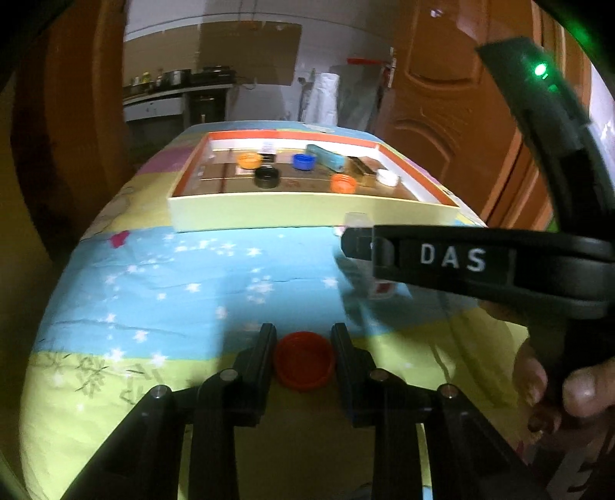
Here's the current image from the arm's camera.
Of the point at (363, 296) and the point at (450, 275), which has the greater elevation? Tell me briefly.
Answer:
Of the point at (363, 296) and the point at (450, 275), the point at (450, 275) is higher.
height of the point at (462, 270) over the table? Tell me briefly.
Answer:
Relative to the table, the height of the point at (462, 270) is 0.087 m.
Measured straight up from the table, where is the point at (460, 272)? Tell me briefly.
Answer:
Relative to the table, the height of the point at (460, 272) is 0.086 m.
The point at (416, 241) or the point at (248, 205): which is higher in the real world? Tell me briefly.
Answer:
The one that's higher is the point at (416, 241).
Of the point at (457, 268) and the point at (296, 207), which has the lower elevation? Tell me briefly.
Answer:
The one that's lower is the point at (296, 207).
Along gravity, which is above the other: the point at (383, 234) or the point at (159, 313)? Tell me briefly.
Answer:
Of the point at (383, 234) and the point at (159, 313), the point at (383, 234) is higher.
